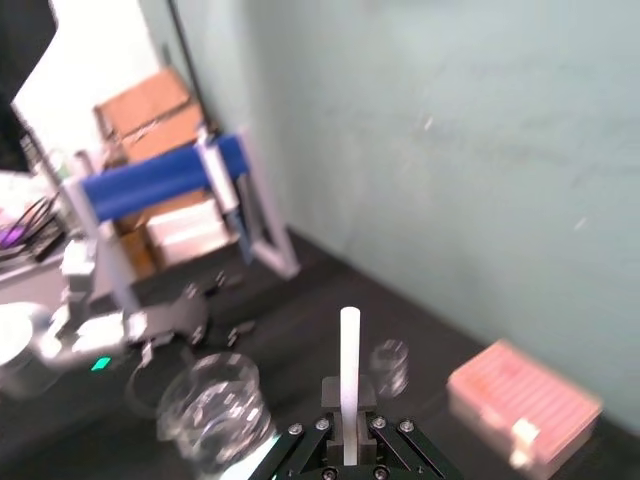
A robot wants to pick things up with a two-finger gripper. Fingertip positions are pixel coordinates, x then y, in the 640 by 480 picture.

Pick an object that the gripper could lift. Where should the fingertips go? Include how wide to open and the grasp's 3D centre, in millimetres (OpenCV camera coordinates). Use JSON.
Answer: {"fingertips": [[365, 372], [414, 368]], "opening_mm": 61, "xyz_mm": [82, 155, 489]}

